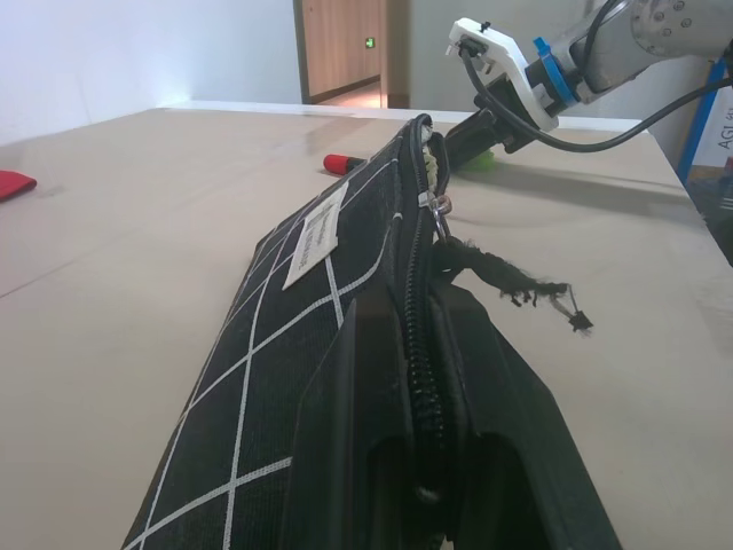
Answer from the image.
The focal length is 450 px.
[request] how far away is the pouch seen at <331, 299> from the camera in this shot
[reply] 12.9 cm
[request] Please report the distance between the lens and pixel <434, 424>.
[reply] 6.2 cm
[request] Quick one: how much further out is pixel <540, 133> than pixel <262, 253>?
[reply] 10.4 cm
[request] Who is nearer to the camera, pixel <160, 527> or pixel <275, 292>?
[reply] pixel <160, 527>
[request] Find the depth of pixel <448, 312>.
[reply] 7.5 cm
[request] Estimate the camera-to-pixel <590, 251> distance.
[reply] 27.7 cm
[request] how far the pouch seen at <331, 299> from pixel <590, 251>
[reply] 20.8 cm
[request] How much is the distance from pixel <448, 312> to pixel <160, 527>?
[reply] 9.9 cm
